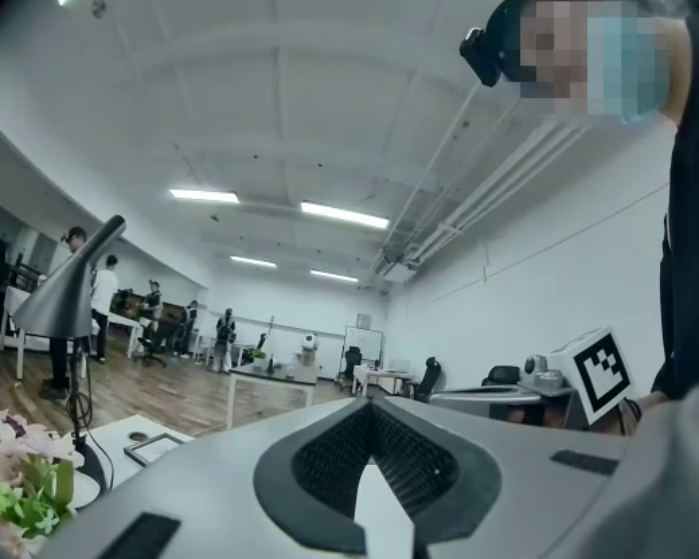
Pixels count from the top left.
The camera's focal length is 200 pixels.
The spot at (441, 155) sits 2.45 meters from the camera.
In camera coordinates, the spot at (389, 129) has a depth of 2.30 meters.
In camera coordinates, the spot at (438, 305) has a depth of 3.28 meters.
Of the spot at (464, 195) and the spot at (231, 273), the one sitting further away is the spot at (231, 273).
From where the picture was taken, the spot at (464, 382) is about 2.15 meters away.
The distance from the camera to the spot at (325, 303) comes out to 5.42 meters.
